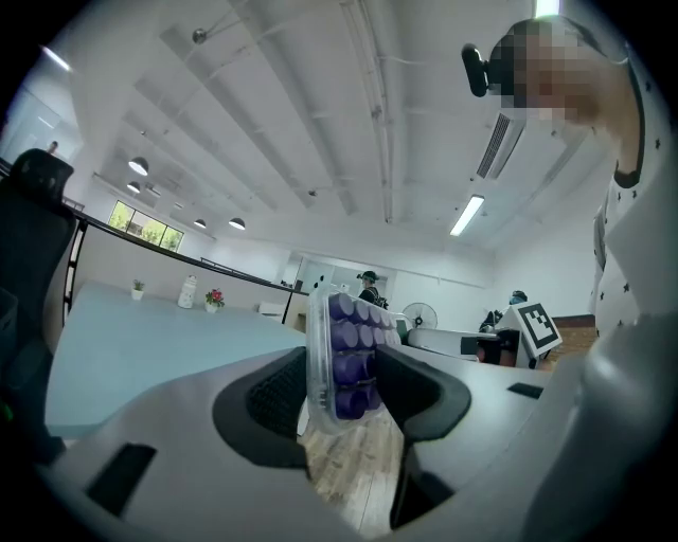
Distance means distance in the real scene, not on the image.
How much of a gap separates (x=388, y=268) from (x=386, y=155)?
2.526m

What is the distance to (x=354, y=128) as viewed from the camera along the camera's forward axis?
205.9 centimetres

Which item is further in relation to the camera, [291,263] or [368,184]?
[291,263]

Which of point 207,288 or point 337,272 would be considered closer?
point 207,288

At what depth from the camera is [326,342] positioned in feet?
0.295

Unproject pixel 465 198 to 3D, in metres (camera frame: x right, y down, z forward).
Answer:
(2.416, -1.343, 2.460)

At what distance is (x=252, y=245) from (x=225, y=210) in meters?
1.938

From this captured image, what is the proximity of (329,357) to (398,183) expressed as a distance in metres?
3.253

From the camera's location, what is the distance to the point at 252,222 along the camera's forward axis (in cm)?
552.0

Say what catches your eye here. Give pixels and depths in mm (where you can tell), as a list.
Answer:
- calculator (349, 361): 86 mm
- table (149, 340)

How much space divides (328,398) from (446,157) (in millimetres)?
3078

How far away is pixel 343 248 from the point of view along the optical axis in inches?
168.97

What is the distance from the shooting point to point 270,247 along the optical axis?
5.221 meters

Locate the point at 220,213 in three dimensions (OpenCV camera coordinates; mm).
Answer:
(-4830, -2243, 5452)

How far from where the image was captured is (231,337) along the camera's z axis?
610 millimetres

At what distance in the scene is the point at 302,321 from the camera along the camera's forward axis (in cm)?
212.6

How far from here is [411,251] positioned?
148.49 inches

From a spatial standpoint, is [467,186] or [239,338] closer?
[239,338]
